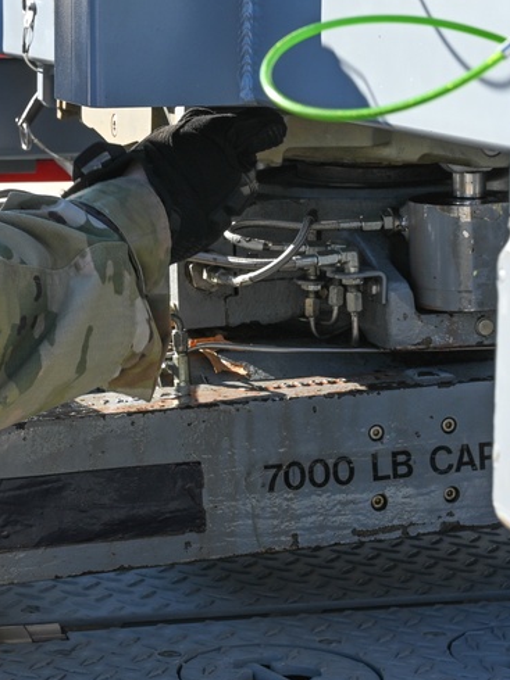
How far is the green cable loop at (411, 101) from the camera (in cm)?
125.8
